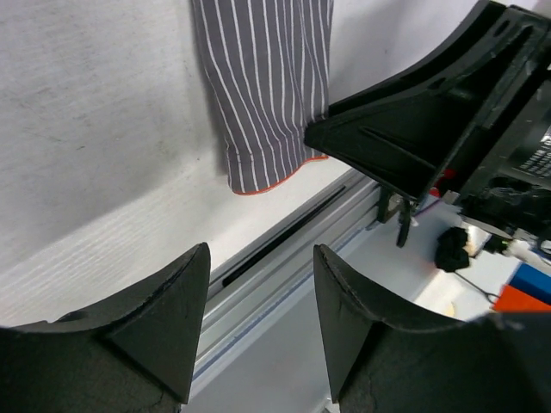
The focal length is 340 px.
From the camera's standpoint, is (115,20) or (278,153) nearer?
(115,20)

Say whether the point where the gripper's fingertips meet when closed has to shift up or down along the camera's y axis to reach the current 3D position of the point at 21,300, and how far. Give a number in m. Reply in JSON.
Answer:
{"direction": "down", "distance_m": 0.024}

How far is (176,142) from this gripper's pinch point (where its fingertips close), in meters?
0.070

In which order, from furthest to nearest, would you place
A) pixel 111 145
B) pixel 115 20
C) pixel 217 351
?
pixel 217 351
pixel 111 145
pixel 115 20

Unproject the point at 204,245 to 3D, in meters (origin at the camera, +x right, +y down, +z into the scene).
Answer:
(-0.029, 0.015, 0.142)

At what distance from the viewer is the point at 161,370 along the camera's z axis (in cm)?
8.6

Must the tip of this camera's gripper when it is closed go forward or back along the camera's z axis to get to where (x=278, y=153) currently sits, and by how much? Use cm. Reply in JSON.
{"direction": "forward", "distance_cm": 4.0}

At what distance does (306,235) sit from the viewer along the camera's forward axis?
0.318 m

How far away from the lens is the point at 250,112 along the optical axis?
0.173 meters

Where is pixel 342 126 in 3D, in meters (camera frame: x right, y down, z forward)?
(0.040, -0.050, 0.200)

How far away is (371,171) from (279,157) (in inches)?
2.34

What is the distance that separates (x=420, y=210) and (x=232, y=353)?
36.2cm

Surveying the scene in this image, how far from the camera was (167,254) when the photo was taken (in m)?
0.200

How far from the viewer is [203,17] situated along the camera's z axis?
0.480 feet

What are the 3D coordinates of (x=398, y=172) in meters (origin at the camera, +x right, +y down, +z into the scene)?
(0.076, -0.023, 0.206)

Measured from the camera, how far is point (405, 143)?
19.6 cm

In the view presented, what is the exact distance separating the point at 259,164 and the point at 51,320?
0.132m

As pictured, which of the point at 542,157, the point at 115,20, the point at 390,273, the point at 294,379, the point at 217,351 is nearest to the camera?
the point at 115,20

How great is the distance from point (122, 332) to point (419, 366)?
53 millimetres

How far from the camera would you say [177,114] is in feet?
0.534

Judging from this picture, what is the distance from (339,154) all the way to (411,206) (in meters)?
0.280

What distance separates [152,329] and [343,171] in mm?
246

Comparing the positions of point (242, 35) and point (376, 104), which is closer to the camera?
point (242, 35)

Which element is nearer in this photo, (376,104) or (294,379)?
(376,104)

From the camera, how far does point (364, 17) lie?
0.735 ft

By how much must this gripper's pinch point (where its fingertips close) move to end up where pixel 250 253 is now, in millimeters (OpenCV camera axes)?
(-13, 17, 118)

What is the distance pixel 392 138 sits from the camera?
0.196 meters
